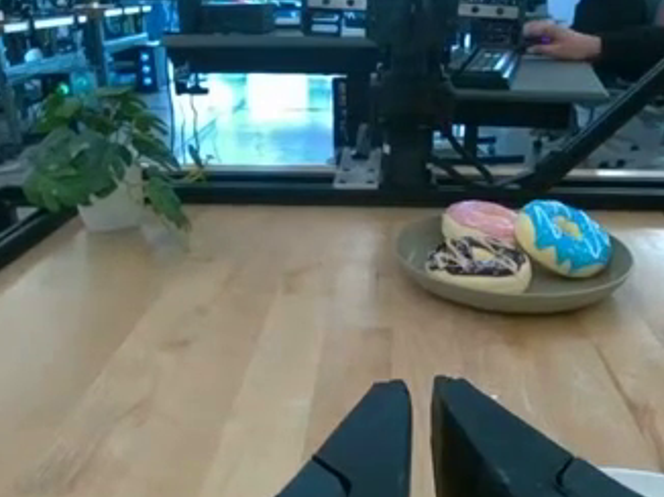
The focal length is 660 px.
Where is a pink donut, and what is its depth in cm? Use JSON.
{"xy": [475, 218], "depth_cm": 60.6}
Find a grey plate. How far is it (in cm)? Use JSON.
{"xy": [557, 294], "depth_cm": 51.1}
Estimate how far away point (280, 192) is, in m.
0.785
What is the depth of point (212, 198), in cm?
78.8
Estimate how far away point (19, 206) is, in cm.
71.5
